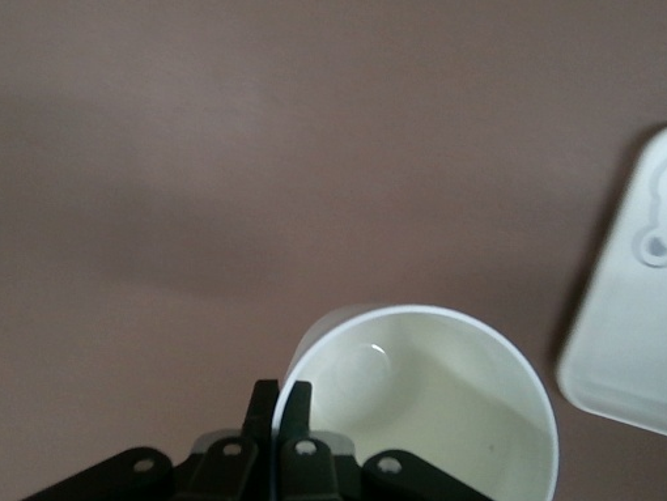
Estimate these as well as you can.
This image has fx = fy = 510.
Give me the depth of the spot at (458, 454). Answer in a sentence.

From the viewpoint of this photo, the spot at (458, 454) is 19.1 centimetres away.

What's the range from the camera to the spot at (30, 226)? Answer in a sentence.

The picture puts the spot at (30, 226) at a depth of 41.4 centimetres.

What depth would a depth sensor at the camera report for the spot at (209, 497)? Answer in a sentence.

Looking through the camera, the spot at (209, 497) is about 9.3 centimetres away.

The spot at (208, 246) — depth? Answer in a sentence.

The depth of the spot at (208, 246) is 40.4 centimetres.

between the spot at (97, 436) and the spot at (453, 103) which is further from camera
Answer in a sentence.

Comparing how far the spot at (97, 436) and the spot at (453, 103) are from the camera, the farther is the spot at (97, 436).

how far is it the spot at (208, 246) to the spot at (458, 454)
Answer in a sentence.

The distance separating the spot at (208, 246) and the spot at (458, 454) is roughly 27.0 centimetres.

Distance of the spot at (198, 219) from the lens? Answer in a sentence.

From the look of it, the spot at (198, 219) is 40.0 centimetres from the camera.

